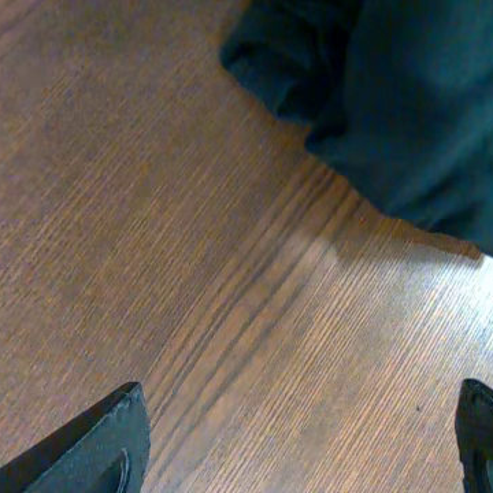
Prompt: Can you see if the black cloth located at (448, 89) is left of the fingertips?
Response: no

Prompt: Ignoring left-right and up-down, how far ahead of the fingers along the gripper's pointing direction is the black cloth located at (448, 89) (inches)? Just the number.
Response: 4.9

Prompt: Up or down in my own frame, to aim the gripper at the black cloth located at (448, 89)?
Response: up

